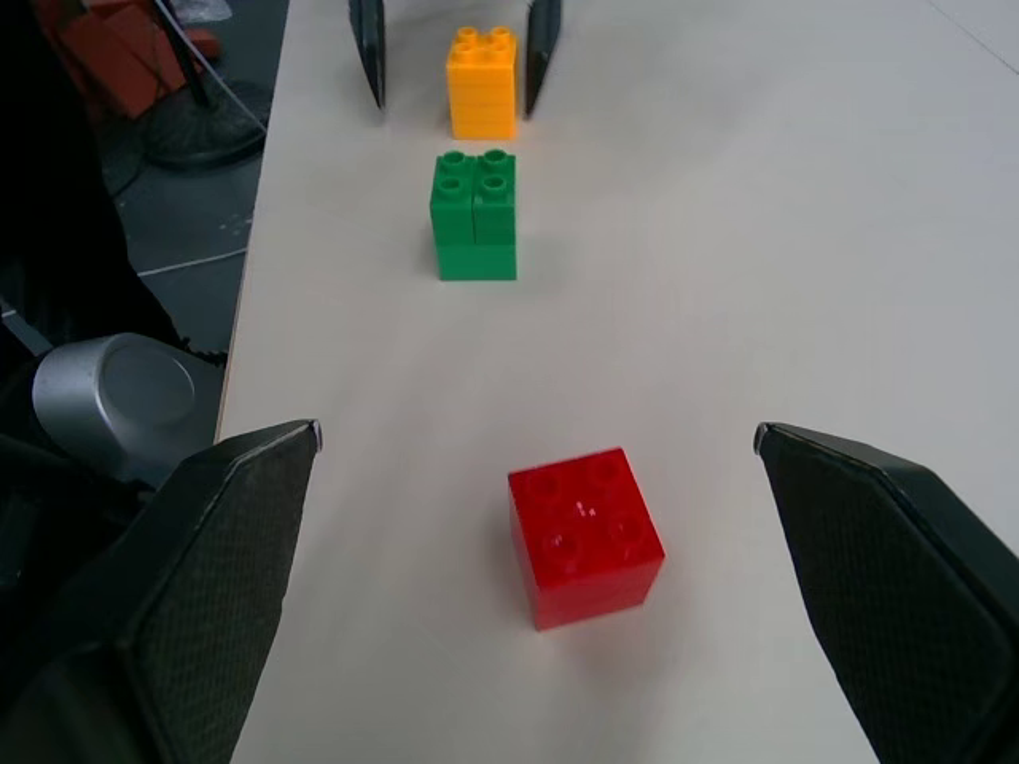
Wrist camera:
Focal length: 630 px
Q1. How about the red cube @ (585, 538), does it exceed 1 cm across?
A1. yes

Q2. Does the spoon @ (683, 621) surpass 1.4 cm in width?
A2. I can't tell, because I don't see any spoon.

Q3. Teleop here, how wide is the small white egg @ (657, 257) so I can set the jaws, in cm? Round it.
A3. This image doesn't seem to have a small white egg in it.

